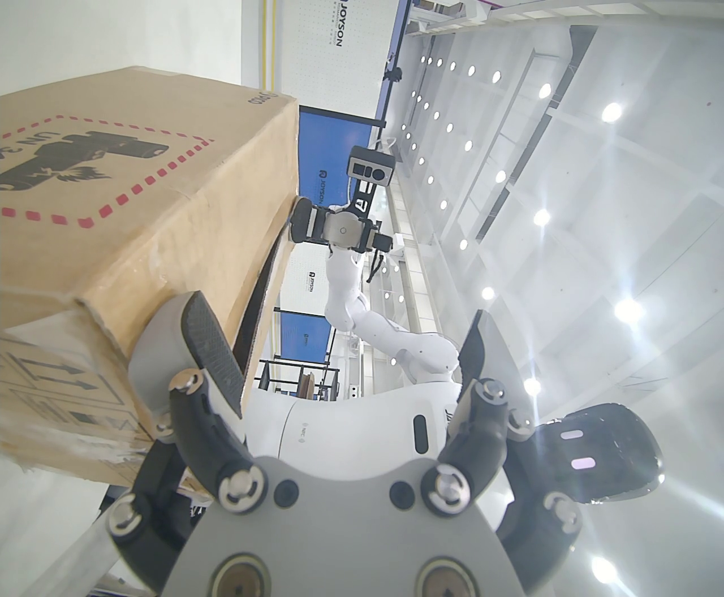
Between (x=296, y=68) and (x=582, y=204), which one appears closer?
(x=296, y=68)

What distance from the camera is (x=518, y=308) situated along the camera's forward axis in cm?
474.7

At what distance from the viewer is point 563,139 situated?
13.023 ft

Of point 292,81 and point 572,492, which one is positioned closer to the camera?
point 572,492

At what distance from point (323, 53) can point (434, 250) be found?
5.031m

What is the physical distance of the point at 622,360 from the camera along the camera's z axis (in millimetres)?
3372

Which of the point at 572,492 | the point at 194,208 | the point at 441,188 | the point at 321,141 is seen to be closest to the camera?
the point at 194,208

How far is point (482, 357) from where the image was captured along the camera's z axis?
94 millimetres

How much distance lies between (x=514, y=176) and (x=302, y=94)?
420.7 cm

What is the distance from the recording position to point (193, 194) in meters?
0.096

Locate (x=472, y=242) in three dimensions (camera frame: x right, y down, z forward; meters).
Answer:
(2.638, -1.270, 5.625)

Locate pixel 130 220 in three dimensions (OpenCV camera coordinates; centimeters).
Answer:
(-6.3, -2.4, 7.7)

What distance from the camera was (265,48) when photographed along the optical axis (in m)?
2.189

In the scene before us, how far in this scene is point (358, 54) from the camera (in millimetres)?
2227

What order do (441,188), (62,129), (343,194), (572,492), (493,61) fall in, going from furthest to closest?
(441,188) → (493,61) → (343,194) → (572,492) → (62,129)

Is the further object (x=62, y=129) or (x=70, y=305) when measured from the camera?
(x=62, y=129)

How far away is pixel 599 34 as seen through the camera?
326.4 cm

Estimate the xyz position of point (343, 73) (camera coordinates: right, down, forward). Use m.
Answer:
(-0.028, -2.056, 2.332)

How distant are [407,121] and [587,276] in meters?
5.785

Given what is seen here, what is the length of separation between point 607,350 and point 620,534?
2242 mm

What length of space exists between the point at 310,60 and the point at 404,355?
9.224ft

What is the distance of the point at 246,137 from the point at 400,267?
22.864 feet

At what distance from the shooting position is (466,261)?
5.783 m
